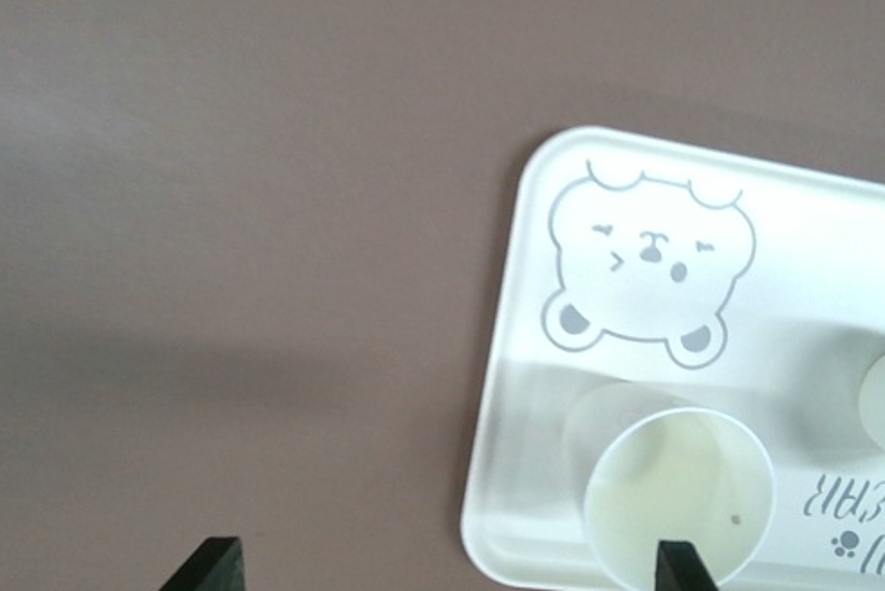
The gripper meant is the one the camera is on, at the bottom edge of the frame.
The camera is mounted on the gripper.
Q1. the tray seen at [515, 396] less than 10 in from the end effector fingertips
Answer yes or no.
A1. yes

